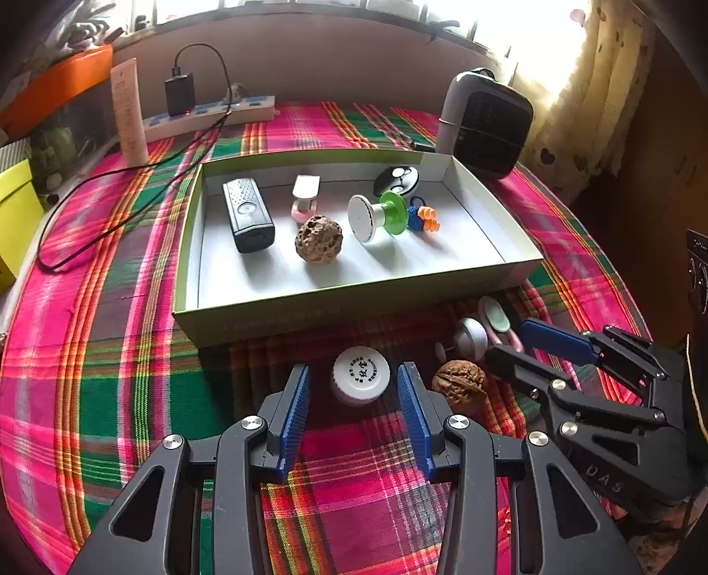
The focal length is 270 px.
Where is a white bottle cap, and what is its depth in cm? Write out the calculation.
Location: (359, 372)
Opposite edges: (355, 406), (365, 347)
Apparent size = sqrt((365 - 355)**2 + (406 - 347)**2) = 60 px
Real size ~ 2.8 cm
Depth = focal length * real size / apparent size = 270 * 2.8 / 60 = 12.6 cm
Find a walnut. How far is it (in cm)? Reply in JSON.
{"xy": [458, 380], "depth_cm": 12.2}
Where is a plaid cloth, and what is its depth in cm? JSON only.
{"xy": [352, 490], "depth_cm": 10.4}
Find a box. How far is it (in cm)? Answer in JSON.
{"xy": [266, 302], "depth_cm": 11.5}
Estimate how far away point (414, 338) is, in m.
0.156
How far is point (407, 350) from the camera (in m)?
0.151
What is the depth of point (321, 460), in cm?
11.1
